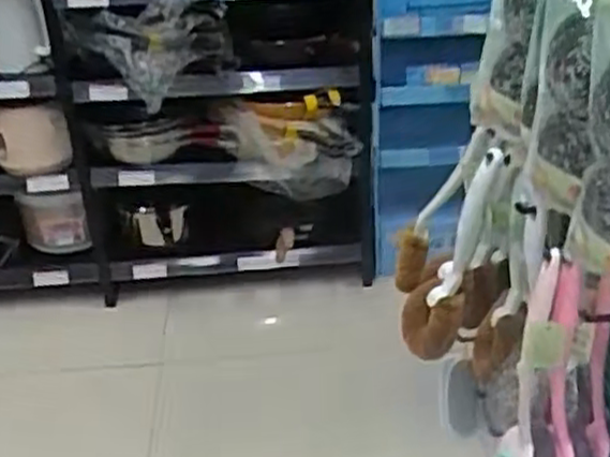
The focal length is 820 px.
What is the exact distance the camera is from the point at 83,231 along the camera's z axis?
279.5cm

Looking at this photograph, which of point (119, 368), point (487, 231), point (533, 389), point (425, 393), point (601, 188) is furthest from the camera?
point (119, 368)

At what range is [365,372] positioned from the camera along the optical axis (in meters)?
1.933

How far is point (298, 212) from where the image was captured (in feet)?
9.603

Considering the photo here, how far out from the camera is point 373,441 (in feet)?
6.620

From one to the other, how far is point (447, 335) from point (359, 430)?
3.639 ft

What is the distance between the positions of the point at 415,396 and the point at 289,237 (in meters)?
1.024

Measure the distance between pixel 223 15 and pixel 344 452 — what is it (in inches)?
57.02

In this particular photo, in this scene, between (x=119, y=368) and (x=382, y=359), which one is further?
(x=119, y=368)

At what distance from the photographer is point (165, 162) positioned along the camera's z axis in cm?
278.1

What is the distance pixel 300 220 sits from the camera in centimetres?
296.6

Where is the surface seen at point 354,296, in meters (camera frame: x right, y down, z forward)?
(0.170, 0.234, 2.805)

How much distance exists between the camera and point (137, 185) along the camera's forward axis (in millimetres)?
2737

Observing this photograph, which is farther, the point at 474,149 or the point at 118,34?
the point at 118,34

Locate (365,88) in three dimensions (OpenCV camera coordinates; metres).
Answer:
(0.199, -0.461, 2.709)

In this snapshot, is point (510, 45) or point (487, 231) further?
point (487, 231)

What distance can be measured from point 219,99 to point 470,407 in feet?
5.666

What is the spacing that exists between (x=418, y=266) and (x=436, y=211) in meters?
0.099

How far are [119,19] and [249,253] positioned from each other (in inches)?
34.59

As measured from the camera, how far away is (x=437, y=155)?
281.6 centimetres

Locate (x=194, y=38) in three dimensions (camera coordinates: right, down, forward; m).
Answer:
(-0.339, -0.586, 2.567)

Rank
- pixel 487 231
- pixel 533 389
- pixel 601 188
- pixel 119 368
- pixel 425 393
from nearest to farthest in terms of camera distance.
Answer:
1. pixel 601 188
2. pixel 533 389
3. pixel 487 231
4. pixel 425 393
5. pixel 119 368

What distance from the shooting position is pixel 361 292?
9.150 ft
